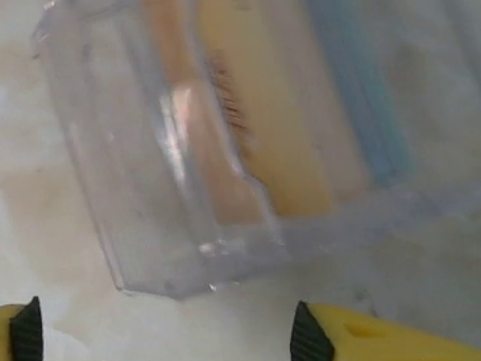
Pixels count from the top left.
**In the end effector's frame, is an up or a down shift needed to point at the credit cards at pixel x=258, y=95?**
Up.

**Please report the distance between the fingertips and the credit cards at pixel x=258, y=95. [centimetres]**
Approximately 7.1cm.

